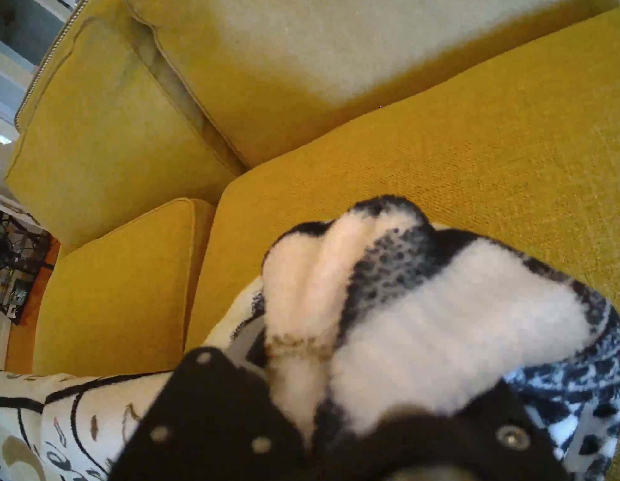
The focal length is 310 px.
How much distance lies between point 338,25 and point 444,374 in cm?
34.2

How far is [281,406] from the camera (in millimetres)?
71

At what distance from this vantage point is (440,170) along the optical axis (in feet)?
0.71

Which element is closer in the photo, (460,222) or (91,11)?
(460,222)

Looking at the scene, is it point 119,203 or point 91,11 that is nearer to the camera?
point 91,11

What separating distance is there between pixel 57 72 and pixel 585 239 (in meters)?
0.69

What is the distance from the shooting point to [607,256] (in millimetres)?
134

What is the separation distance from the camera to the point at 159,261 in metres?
0.42

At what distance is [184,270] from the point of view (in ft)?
1.30

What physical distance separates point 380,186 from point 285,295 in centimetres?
17.9

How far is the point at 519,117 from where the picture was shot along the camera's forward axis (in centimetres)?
19.4

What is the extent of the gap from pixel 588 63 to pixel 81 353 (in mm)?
694

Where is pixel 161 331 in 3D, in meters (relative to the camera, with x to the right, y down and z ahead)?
(-0.179, 0.111, 0.371)

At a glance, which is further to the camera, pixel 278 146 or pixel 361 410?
pixel 278 146

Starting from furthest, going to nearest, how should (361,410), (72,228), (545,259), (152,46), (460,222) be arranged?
1. (72,228)
2. (152,46)
3. (460,222)
4. (545,259)
5. (361,410)

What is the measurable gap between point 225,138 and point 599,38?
48.0 cm

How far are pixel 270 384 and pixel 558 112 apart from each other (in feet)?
0.79

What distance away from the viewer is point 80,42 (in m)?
0.38

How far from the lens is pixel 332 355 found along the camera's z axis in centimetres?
7.5

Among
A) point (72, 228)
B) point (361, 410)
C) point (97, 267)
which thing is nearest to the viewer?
point (361, 410)

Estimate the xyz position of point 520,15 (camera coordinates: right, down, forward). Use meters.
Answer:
(0.209, -0.222, 0.241)

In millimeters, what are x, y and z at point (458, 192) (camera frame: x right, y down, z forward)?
(103, -32, 201)

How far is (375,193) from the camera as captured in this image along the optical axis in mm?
247
